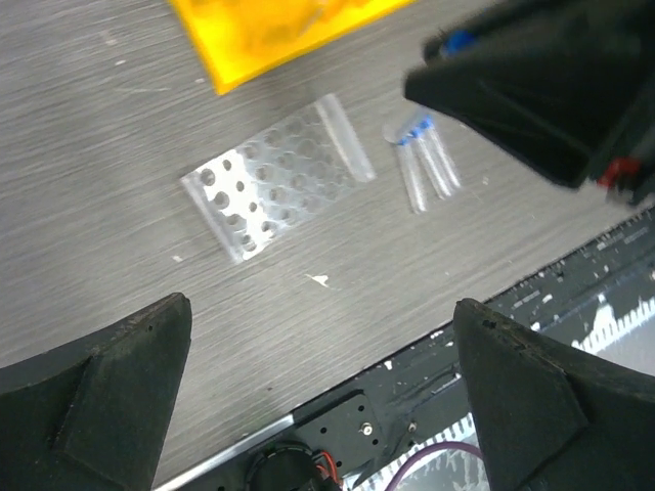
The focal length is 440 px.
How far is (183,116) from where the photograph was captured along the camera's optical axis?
0.337 m

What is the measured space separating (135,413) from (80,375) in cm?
2.8

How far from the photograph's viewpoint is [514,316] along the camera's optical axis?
468 mm

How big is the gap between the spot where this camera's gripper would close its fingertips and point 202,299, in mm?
235

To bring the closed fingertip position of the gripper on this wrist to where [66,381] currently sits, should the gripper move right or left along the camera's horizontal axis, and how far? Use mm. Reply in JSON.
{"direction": "left", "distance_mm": 45}

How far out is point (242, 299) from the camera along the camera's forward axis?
1.218 feet

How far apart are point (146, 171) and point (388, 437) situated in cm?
32.9

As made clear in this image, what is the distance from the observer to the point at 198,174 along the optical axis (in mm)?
341

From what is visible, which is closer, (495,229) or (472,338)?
(472,338)

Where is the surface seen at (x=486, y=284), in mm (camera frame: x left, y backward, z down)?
(-163, -452, 40)

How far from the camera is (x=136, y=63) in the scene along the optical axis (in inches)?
12.66

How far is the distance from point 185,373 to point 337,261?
0.521 feet

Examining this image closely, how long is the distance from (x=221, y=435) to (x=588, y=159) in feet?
1.155

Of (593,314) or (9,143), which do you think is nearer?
(9,143)

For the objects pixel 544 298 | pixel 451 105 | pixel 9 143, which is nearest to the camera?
pixel 451 105

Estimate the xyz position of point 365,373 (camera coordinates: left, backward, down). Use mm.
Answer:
(-36, -419, 122)

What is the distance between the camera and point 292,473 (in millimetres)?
349

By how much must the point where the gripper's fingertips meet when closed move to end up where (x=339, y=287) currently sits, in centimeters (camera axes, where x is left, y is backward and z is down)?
(-1.3, -25.0, 1.9)

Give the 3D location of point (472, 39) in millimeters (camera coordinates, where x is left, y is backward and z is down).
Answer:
(-55, -167, -78)

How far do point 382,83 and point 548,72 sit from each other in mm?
265

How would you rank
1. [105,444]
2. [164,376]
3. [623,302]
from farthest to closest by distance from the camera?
[623,302], [164,376], [105,444]

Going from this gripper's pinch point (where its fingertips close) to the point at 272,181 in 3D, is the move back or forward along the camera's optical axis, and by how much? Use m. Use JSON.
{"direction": "forward", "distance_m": 0.209}

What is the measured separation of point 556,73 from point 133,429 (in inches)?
6.08

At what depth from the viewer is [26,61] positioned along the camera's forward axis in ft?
0.983

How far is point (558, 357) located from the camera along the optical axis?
89 millimetres

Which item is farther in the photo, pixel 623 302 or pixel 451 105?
pixel 623 302

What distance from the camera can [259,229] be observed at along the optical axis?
358mm
